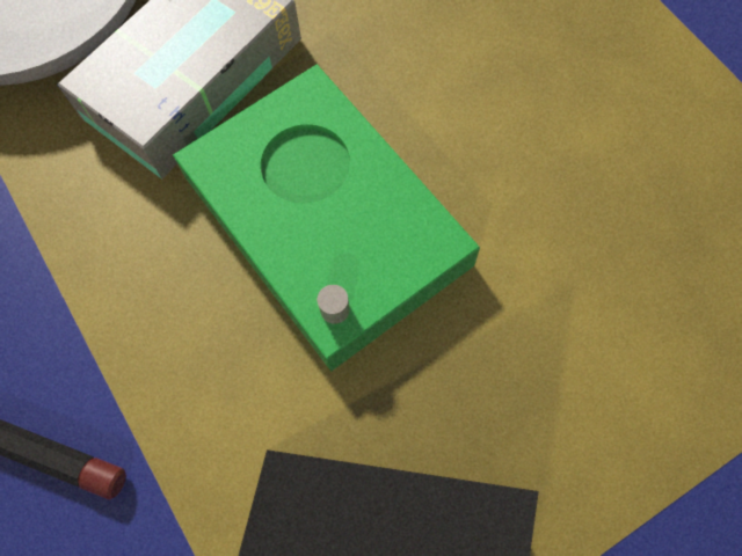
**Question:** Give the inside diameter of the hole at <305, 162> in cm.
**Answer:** About 3.4 centimeters

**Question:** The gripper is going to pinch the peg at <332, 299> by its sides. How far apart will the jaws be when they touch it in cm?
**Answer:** About 1.0 centimeters

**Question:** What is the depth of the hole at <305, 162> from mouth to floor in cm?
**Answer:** About 0.3 centimeters

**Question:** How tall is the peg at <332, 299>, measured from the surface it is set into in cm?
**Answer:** About 1.1 centimeters

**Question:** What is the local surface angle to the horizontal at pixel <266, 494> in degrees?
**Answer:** About 35°

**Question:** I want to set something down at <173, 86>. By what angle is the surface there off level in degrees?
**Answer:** About 0°

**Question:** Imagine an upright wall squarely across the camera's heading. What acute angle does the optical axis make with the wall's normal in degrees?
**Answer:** About 69°

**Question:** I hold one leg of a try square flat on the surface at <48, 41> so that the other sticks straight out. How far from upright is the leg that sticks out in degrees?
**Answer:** About 0°

